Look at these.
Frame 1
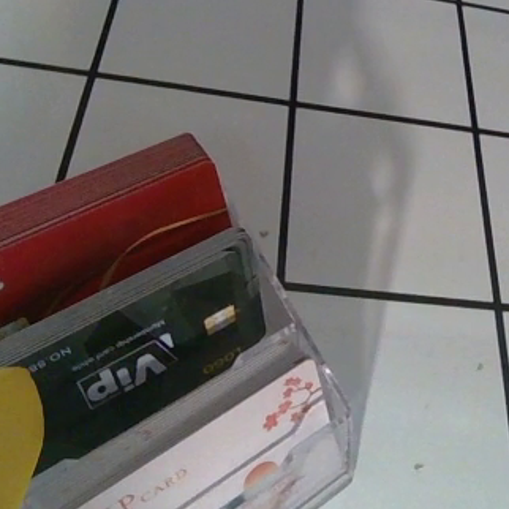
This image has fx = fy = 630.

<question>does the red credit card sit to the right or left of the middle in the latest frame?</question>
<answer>Left</answer>
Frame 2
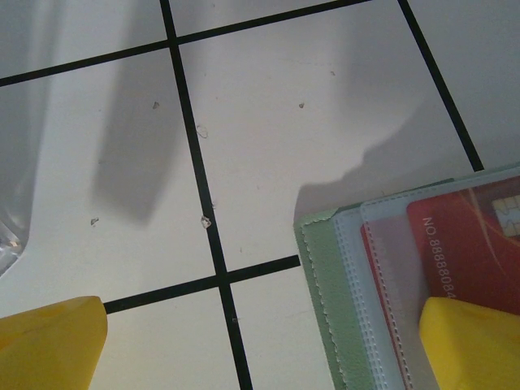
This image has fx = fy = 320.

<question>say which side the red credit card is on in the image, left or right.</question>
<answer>Right</answer>
